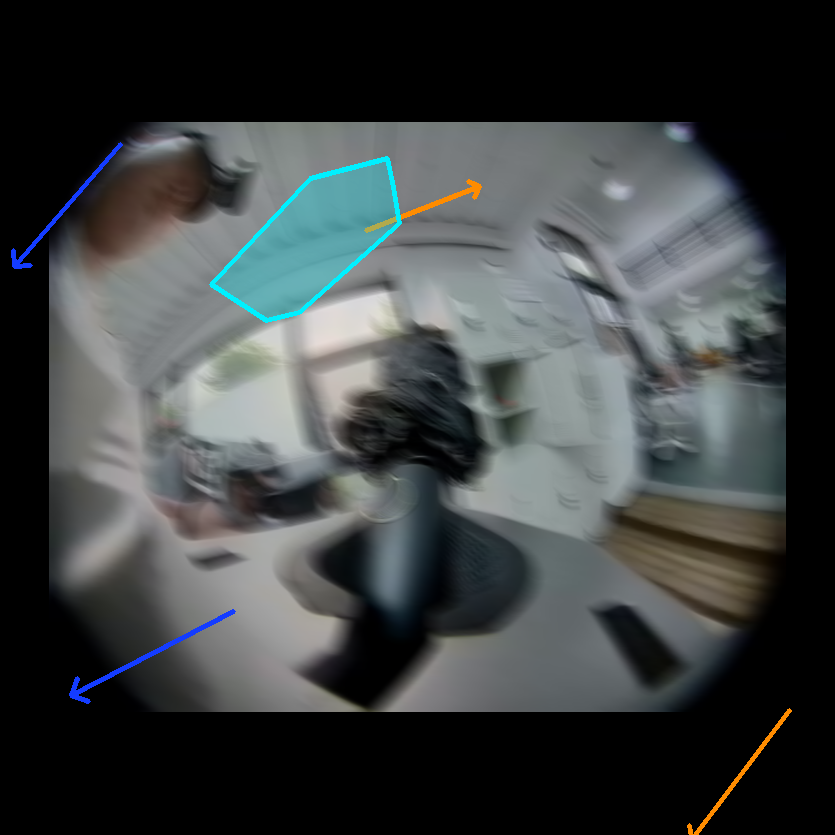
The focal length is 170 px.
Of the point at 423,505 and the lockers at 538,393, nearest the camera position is the point at 423,505.
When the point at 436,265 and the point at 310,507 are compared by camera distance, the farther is the point at 436,265.
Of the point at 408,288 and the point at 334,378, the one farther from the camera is the point at 334,378.
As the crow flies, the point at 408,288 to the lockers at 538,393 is 1182 mm.
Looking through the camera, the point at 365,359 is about 1397 mm away.
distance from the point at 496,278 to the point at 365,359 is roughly 1116 mm
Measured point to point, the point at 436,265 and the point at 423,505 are 1784 mm apart.
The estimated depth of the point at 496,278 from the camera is 740 mm.
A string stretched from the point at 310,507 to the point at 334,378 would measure 1357 mm.
